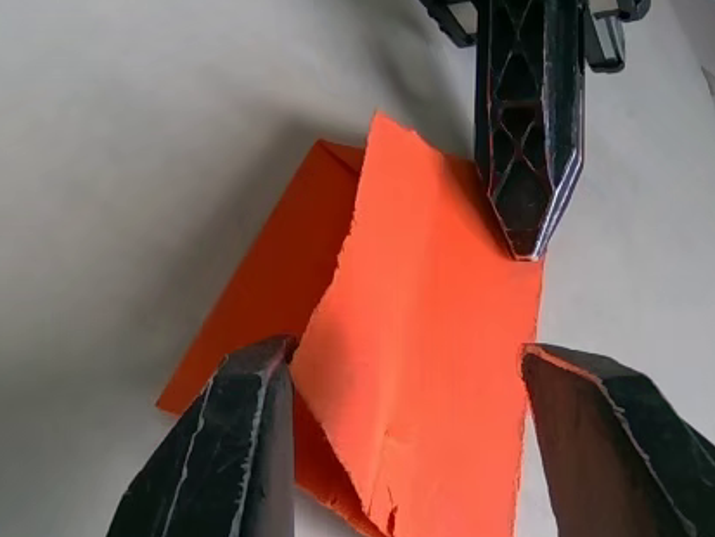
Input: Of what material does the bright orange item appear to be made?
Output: Paper
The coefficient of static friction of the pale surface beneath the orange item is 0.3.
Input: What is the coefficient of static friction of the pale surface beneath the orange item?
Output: 0.3
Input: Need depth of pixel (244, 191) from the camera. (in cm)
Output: In this image, the depth of pixel (244, 191) is roughly 14.0 centimetres.
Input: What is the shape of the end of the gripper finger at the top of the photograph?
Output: Tapered with a blunt tip
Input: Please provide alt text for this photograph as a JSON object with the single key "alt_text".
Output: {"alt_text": "Three dark gripper fingers positioned around folded orange paper with rough edges on a pale grey surface."}
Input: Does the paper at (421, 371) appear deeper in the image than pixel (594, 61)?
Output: no
